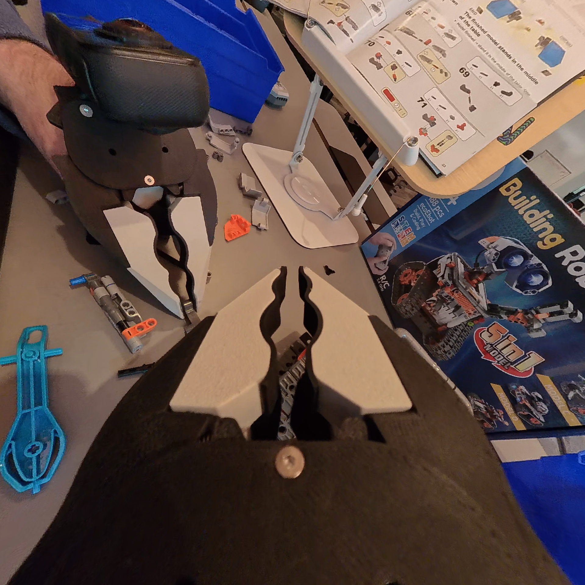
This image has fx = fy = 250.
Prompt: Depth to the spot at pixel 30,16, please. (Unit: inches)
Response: 12.1 inches

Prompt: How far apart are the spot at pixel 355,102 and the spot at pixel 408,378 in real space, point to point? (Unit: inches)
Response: 13.2 inches

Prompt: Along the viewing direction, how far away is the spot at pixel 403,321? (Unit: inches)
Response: 14.6 inches

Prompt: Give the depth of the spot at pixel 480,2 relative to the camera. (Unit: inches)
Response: 11.2 inches

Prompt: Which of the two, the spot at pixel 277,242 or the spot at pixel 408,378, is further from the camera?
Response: the spot at pixel 277,242

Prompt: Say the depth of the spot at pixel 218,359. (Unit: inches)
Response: 3.0 inches

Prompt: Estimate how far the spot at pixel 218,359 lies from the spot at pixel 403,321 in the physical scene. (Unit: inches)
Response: 13.9 inches

